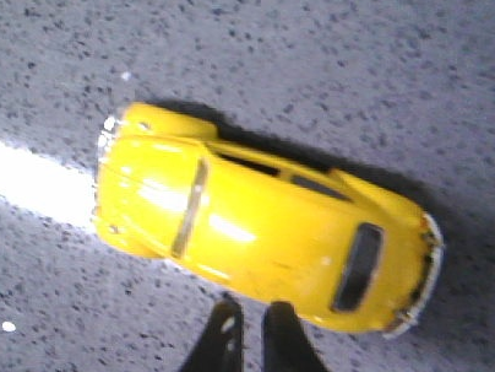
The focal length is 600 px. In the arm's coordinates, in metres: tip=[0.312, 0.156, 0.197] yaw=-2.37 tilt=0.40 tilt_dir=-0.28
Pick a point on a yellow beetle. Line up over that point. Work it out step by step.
Yellow beetle: at (272, 227)
Going straight down, the gripper lands at: (284, 295)
Error right in the image ≈ -0.002 m
Error up in the image ≈ 0.019 m
Image right, in the arm's axes = (cos(yaw), sin(yaw)) = (cos(-2.37), sin(-2.37)) = (-0.717, -0.697)
Image up, in the arm's axes = (-sin(yaw), cos(yaw)) = (0.697, -0.717)
Move = error right × image right + error up × image up = -0.002 × (-0.717, -0.697) + 0.019 × (0.697, -0.717) = (0.015, -0.012) m
Goal = tip + move = (0.312, 0.156) + (0.015, -0.012) = (0.327, 0.144) m
Length of the move = √(0.015² + (-0.012)²) = 0.019 m
Lined up already (within 0.02 m)? 0.019 < 0.02, so yes
